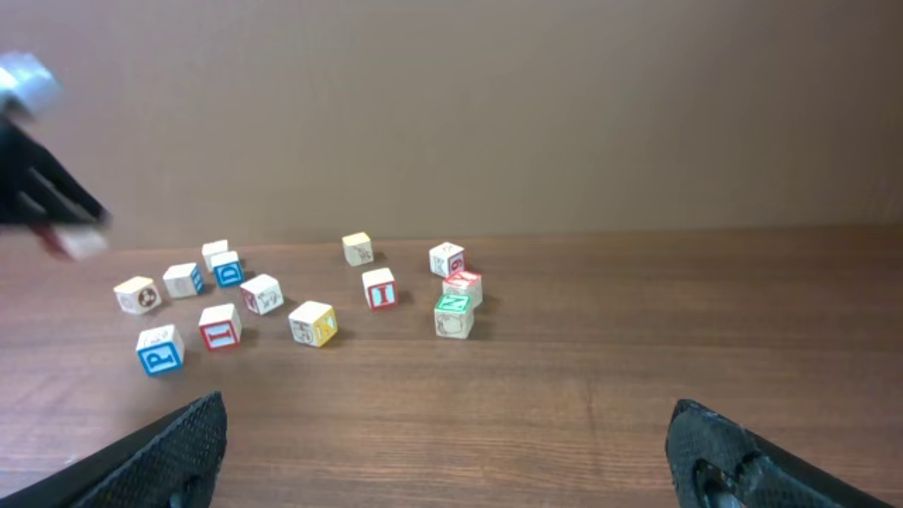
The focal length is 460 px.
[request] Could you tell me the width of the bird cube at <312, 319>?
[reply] around 4.3 centimetres
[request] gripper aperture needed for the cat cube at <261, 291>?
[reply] around 3.8 centimetres
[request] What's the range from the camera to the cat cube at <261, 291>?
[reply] around 48.0 centimetres
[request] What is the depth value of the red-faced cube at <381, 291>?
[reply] around 47.8 centimetres
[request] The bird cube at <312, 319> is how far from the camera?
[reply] around 42.1 centimetres
